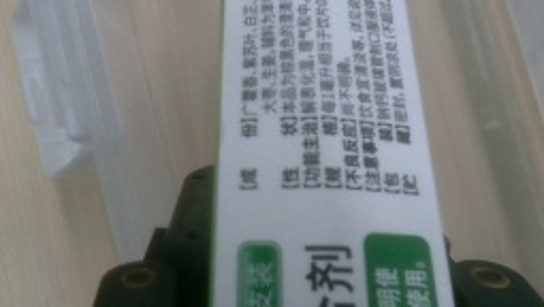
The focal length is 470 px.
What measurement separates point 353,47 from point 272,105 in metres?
0.02

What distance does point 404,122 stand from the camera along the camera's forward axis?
77mm

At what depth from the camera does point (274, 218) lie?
6.9 cm

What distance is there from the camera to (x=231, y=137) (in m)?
0.07

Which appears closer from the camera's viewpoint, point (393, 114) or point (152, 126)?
point (393, 114)

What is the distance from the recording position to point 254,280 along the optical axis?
65mm

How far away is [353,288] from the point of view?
0.07 m

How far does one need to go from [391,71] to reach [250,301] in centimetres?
4.5

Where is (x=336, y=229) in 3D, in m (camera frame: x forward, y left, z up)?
(0.068, -0.009, -0.011)

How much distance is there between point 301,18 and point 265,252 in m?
0.04

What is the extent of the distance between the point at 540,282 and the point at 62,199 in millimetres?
251

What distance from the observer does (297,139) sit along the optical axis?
0.07 meters

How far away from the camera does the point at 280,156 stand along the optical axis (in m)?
0.07

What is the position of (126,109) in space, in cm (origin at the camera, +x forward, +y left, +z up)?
(23.7, 7.5, 2.3)

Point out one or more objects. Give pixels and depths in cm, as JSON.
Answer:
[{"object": "green-and-white box", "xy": [331, 171], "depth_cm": 7.2}]

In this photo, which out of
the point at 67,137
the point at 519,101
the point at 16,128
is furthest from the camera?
the point at 519,101

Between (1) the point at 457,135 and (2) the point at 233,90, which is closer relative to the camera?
(2) the point at 233,90

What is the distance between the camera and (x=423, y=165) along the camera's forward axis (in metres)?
0.07
